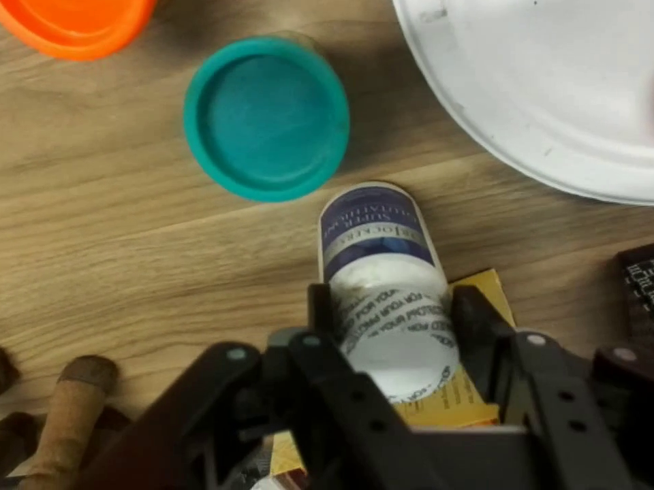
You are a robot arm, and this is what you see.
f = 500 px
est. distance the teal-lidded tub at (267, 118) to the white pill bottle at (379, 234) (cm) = 6
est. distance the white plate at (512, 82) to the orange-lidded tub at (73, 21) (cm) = 15
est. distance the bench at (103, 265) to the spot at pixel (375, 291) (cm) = 16
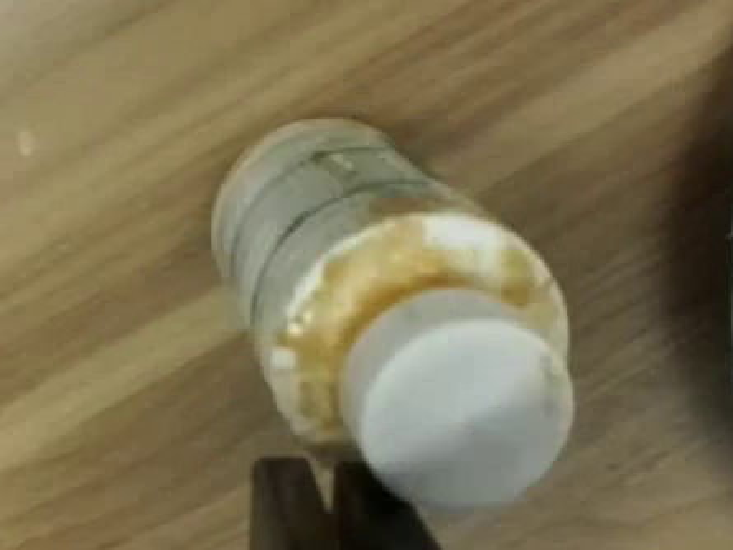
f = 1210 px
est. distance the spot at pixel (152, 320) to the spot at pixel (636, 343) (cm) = 10
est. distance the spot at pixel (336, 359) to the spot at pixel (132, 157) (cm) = 9
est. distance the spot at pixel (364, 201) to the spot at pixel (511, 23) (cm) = 8
